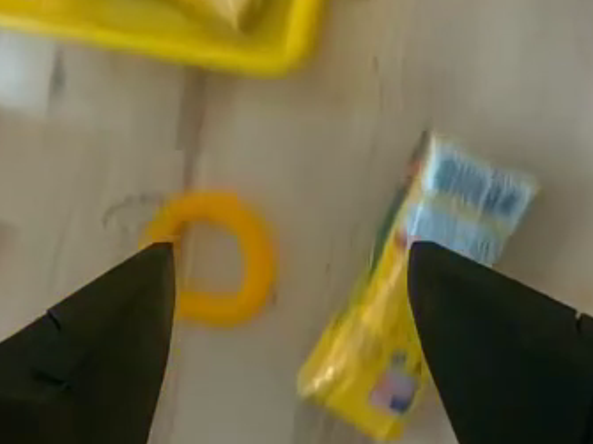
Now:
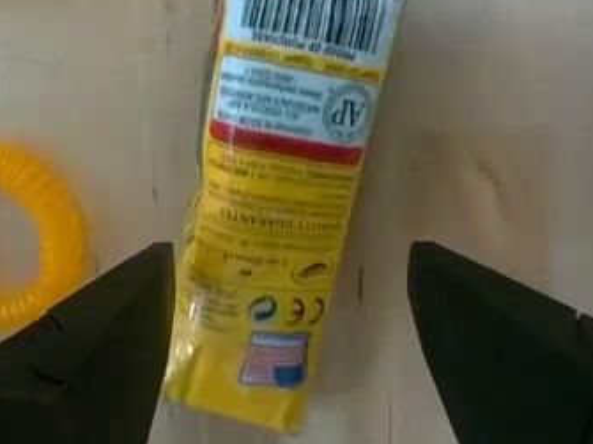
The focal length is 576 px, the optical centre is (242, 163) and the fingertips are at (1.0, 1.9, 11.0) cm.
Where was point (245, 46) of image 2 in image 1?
[432, 198]
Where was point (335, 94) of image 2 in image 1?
[479, 237]
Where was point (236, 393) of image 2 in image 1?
[362, 408]
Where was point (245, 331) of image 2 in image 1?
[381, 370]
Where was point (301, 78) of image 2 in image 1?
[462, 223]
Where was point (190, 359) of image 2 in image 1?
[337, 378]
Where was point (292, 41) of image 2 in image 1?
[462, 202]
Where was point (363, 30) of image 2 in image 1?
[507, 204]
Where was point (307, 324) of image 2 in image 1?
[420, 373]
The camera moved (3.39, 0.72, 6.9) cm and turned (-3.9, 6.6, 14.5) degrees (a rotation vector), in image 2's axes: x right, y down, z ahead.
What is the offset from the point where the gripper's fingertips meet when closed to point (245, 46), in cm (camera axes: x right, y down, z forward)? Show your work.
In image 1: (432, 198)
Lens distortion: small
Corrected for the turn = (432, 198) rotated by (3.9, -6.6, -14.5) degrees = (359, 120)
Shift in x = 359 − 245 = 114 px
Pixels from centre = 359 − 242 = 117 px
Depth = (focal length × move right − pixels from centre × move ahead) ÷ shift = (576 × 3.39 − 117 × 6.9) ÷ 114 = (1952.64 − 807.3) ÷ 114 = 1145.34 ÷ 114 = 10.0 cm
Right of the camera = (x − centre x) × depth ÷ focal length = (245 − 242) × 10.0 ÷ 576 = 0.1 cm
Down from the camera = (y − centre y) × depth ÷ focal length = (46 − 163) × 10.0 ÷ 576 = -2.0 cm
Offset = (right, down, depth) − fingertips = (0.1, -2.0, 10.0) − (1.0, 1.9, 11.0) = (-0.9, -3.9, -1.0) cm
If I closed now, would that point be between the fingertips? no
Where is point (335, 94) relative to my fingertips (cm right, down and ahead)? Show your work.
In image 1: (479, 237)
Lens distortion: small
Corrected for the turn = (479, 237) rotated by (3.9, -6.6, -14.5) degrees = (410, 145)
Shift in x = 410 − 335 = 75 px
Pixels from centre = 410 − 242 = 168 px
Depth = (focal length × move right − pixels from centre × move ahead) ÷ shift = (576 × 3.39 − 168 × 6.9) ÷ 75 = (1952.64 − 1159.2) ÷ 75 = 793.44 ÷ 75 = 10.6 cm
Right of the camera = (x − centre x) × depth ÷ focal length = (335 − 242) × 10.6 ÷ 576 = 1.7 cm
Down from the camera = (y − centre y) × depth ÷ focal length = (94 − 163) × 10.6 ÷ 576 = -1.3 cm
Offset = (right, down, depth) − fingertips = (1.7, -1.3, 10.6) − (1.0, 1.9, 11.0) = (0.7, -3.2, -0.4) cm
If I closed now, would that point be between the fingertips? no
